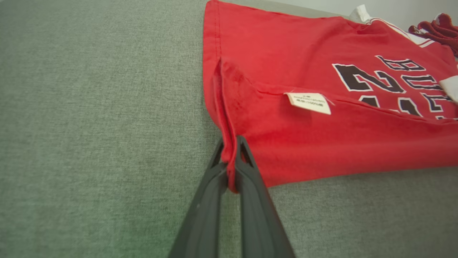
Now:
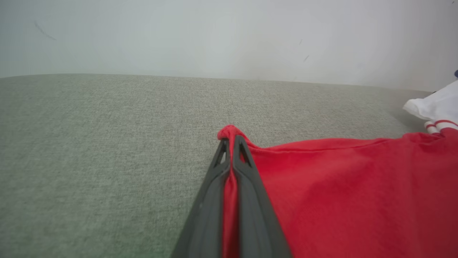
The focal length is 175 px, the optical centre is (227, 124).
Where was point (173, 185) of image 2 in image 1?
[196, 15]
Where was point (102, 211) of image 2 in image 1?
[163, 17]
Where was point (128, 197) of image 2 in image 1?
[175, 16]
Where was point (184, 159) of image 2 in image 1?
[202, 10]
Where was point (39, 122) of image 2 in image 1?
out of view
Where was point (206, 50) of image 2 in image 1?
out of view
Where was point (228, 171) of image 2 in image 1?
on the gripper
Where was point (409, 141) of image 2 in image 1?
[345, 22]
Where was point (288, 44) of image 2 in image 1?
out of view
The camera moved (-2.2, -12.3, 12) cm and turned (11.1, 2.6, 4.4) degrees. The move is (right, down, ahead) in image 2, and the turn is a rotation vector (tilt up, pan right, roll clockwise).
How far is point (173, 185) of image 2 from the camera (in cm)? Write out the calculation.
Match in image 1: (196, 15)
Lens distortion: small
Without the rotation = (196, 15) rotated by (-11.1, -2.6, -4.4) degrees = (185, 59)
Disparity in y = 59 − 185 = -126 px
Pixels from centre = 59 − 124 = -65 px
Depth = (focal length × move down − pixels from centre × move ahead) ÷ disparity = (175 × (-12.3) − (-65) × 12) ÷ (-126) = (-2152.5 − (-780)) ÷ (-126) = -1372.5 ÷ (-126) = 10.9 cm
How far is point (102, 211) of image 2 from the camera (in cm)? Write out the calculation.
Match in image 1: (163, 17)
Lens distortion: small
Without the rotation = (163, 17) rotated by (-11.1, -2.6, -4.4) degrees = (154, 63)
Disparity in y = 63 − 211 = -148 px
Pixels from centre = 63 − 124 = -61 px
Depth = (focal length × move down − pixels from centre × move ahead) ÷ disparity = (175 × (-12.3) − (-61) × 12) ÷ (-148) = (-2152.5 − (-732)) ÷ (-148) = -1420.5 ÷ (-148) = 9.6 cm
